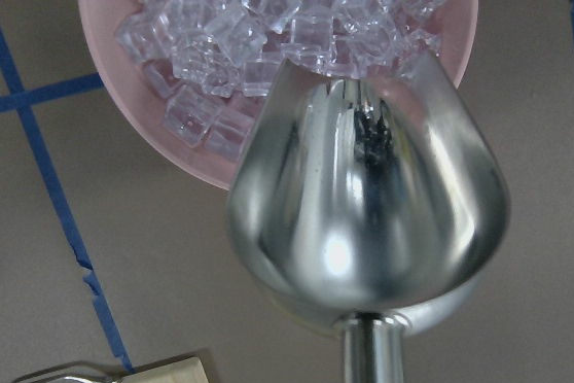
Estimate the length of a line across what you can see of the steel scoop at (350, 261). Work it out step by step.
True size ≈ 7.0 cm
Edges: (227, 218), (462, 300)
Size in the image = sqrt((462 - 227)^2 + (300 - 218)^2) = 249 px
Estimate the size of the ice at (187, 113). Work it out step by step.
True size ≈ 2.9 cm
Edges: (176, 134), (200, 93)
Size in the image = sqrt((200 - 176)^2 + (134 - 93)^2) = 48 px
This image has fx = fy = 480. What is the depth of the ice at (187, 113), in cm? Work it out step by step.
Depth = focal length * true size / size in the image = 480 * 2.9 / 48 = 29.0 cm
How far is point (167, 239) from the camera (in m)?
0.358
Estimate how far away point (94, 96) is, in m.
0.331
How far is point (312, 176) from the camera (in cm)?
12.4
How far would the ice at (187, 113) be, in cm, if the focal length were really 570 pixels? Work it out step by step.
Depth = focal length * true size / size in the image = 570 * 2.9 / 48 = 34.4 cm
